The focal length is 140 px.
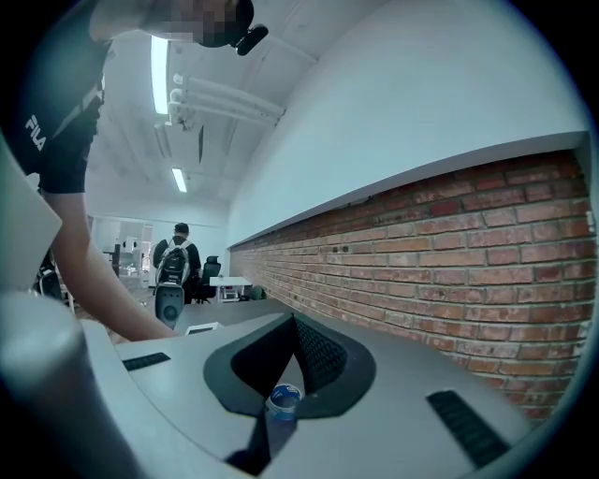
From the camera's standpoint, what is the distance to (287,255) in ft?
3.932

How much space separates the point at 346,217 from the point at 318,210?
163mm

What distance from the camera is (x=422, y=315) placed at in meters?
0.381

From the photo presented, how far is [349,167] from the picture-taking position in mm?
561

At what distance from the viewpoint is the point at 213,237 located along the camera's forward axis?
12.664ft

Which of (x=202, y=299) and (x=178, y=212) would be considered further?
(x=178, y=212)

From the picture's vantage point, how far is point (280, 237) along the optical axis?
1339mm

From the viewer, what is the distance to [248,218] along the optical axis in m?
1.914

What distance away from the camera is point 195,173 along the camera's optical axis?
264.3 cm

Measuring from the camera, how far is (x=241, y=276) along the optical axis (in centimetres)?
259.5

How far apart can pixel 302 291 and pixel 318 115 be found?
1228mm

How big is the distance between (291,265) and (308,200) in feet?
1.830

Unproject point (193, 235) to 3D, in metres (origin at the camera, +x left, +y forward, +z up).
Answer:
(3.104, 3.556, 0.166)

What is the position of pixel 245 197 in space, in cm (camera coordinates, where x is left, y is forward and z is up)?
(91.1, 224.2, 72.8)

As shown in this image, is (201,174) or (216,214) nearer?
(201,174)

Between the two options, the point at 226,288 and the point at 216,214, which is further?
the point at 216,214

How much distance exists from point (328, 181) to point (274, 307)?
981 mm

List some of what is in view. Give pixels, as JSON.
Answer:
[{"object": "tape", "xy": [284, 398]}]
